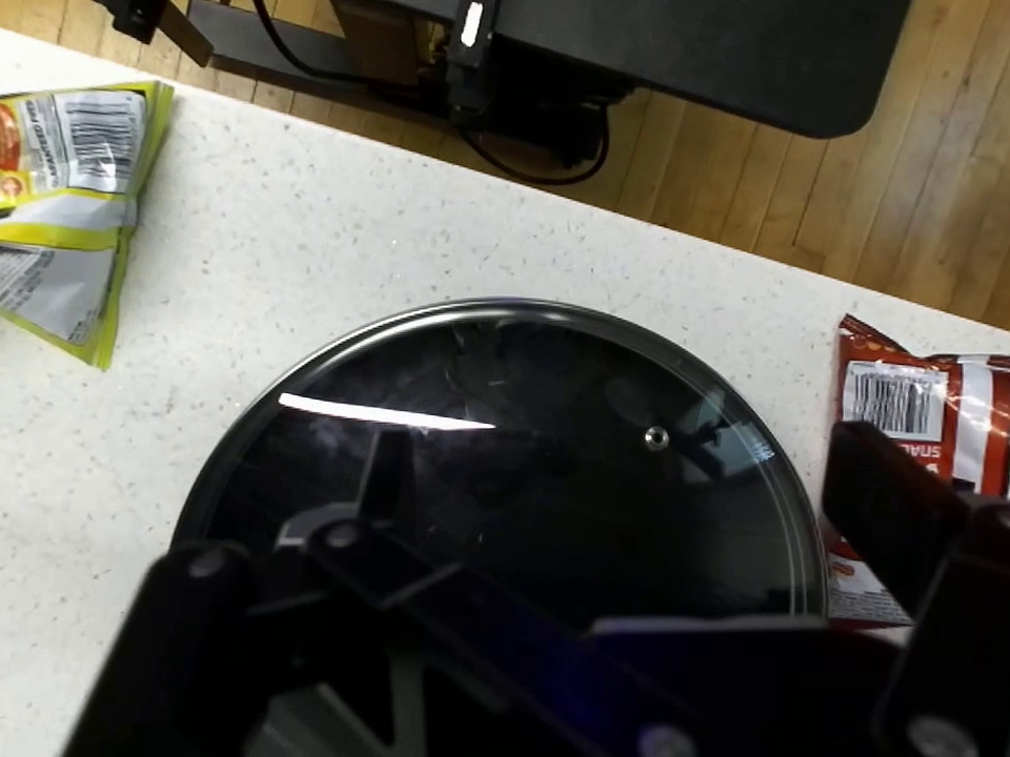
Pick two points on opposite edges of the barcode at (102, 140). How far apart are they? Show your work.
True size ≈ 3.5 cm
Edge pixels: (102, 103), (102, 186)
Size in pixels = 186 - 103 = 83 px
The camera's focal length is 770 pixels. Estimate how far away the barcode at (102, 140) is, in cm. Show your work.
Depth = focal length × true size / size in pixels = 770 × 3.5 / 83 = 32.5 cm
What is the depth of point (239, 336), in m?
0.36
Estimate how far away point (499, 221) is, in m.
0.36
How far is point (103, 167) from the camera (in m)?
0.31
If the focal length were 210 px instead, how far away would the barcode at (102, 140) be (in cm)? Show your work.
Depth = focal length × true size / size in pixels = 210 × 3.5 / 83 = 8.9 cm
